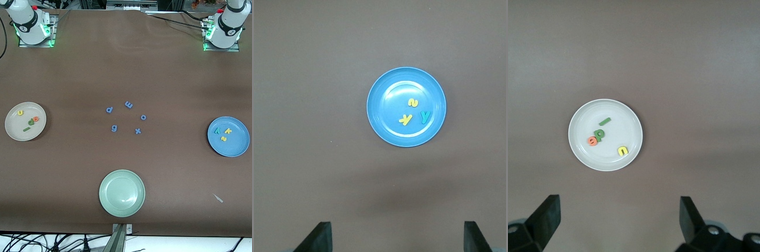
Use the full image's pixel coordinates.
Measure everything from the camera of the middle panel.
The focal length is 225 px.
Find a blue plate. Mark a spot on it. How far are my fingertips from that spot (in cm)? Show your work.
Where the fingertips would meet: pixel (398, 226), depth ≈ 16.4 cm
Blue plate: pixel (386, 115), depth ≈ 57.5 cm
Forward = object depth − fingertip depth = 57.5 − 16.4 = 41.1 cm
Right of the fingertips ≈ -5.6 cm
Down from the fingertips ≈ -12.9 cm
Straight-line distance = √(forward² + right² + down²) = √(41.1² + (-5.6)² + (-12.9)²) = 43.4 cm
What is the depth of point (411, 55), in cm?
56.4
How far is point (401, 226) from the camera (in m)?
0.628
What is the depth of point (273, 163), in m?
0.586
